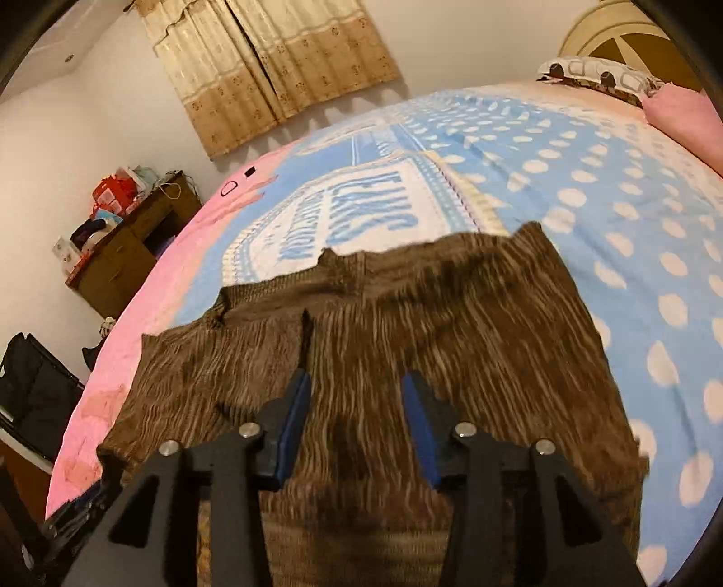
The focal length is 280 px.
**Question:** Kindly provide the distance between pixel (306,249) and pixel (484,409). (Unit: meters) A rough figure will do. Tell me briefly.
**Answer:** About 0.23 m, straight-line.

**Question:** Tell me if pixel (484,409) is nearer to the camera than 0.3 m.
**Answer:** Yes.

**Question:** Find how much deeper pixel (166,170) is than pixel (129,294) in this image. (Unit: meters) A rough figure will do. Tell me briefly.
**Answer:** About 0.50 m further away.

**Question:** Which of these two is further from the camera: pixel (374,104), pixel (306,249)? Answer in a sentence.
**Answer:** That would be pixel (374,104).

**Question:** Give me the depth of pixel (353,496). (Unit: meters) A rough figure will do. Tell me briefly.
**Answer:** 0.11 m.

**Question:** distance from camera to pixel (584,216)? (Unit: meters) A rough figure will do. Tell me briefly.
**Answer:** 0.16 m, roughly.

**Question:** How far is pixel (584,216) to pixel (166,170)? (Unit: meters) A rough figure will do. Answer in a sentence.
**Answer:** My estimate is 2.58 m.

